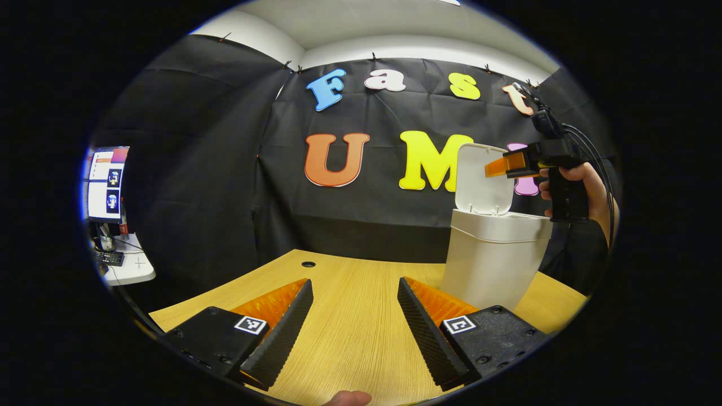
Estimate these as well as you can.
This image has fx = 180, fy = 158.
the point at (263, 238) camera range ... 771 millimeters
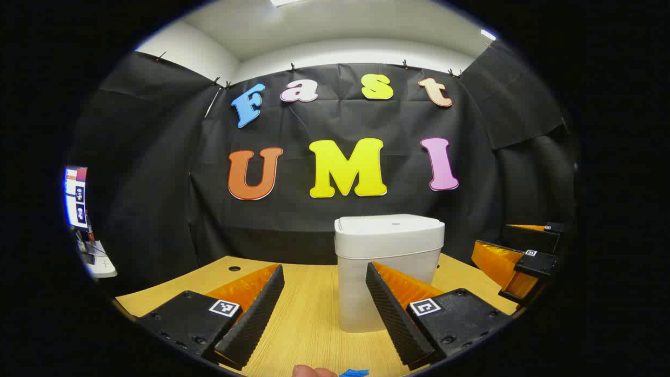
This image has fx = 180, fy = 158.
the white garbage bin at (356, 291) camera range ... 221 millimeters
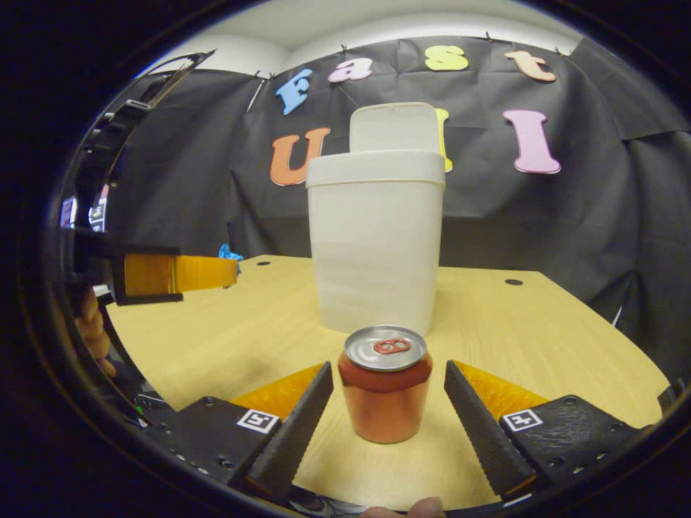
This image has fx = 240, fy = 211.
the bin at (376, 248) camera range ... 311 millimeters
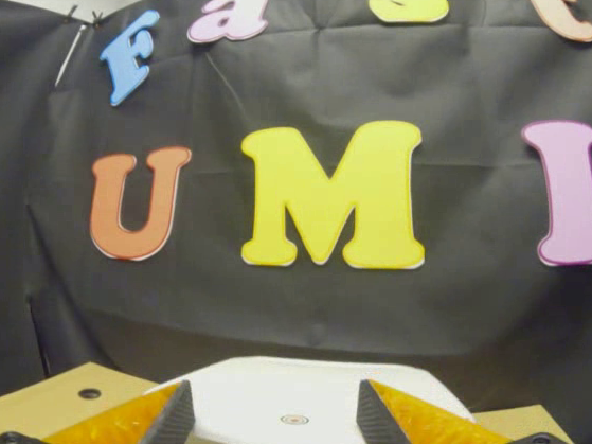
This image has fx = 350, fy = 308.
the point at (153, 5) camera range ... 843 millimeters
